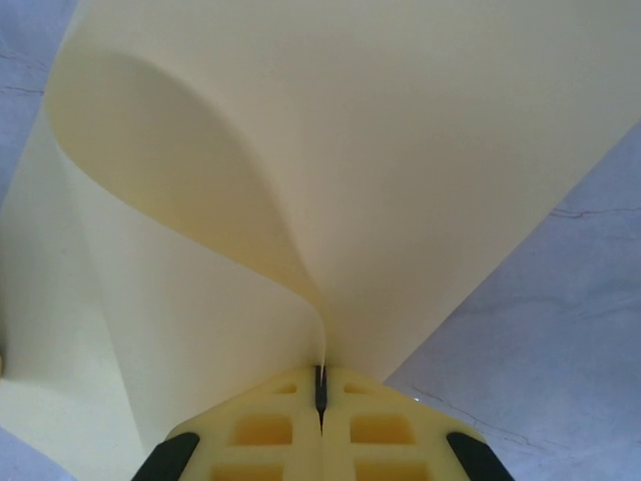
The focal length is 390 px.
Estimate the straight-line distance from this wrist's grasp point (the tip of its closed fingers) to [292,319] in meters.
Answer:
0.02

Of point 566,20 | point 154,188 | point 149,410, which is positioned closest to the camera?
point 566,20

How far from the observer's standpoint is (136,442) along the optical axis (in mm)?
112

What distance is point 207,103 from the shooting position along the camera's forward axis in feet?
0.26

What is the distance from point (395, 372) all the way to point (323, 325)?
0.02 metres

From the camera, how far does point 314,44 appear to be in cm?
7.3

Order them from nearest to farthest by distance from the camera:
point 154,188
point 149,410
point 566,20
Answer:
point 566,20
point 154,188
point 149,410

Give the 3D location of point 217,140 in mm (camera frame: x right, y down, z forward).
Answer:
(-20, -21, 81)

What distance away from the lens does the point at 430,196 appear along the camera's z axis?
7.8 cm

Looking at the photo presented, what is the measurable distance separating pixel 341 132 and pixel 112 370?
8.6cm

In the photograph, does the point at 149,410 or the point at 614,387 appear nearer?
the point at 614,387

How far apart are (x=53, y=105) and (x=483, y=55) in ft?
0.29

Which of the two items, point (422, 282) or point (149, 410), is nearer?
point (422, 282)

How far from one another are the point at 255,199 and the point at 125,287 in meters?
0.04

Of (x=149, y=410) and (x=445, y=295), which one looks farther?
(x=149, y=410)

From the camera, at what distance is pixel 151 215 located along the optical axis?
0.291ft

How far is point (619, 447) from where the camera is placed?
89 millimetres

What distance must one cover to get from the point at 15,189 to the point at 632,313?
5.49 inches

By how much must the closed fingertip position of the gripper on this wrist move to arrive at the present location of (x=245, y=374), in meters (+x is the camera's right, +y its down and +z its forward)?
(-0.019, -0.002, 0.005)

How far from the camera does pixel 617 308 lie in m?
0.08

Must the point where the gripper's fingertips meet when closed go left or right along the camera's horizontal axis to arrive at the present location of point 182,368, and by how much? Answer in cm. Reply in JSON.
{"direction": "left", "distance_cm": 3.6}

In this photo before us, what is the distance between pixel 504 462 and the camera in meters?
0.10

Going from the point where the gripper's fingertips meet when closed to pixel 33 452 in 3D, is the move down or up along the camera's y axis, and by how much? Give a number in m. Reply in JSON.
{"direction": "down", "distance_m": 0.029}

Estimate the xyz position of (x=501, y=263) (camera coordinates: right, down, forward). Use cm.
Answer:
(3.8, 0.4, 8.0)

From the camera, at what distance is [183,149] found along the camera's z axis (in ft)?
0.27

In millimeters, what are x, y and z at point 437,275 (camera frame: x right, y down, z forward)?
(26, 7, 83)
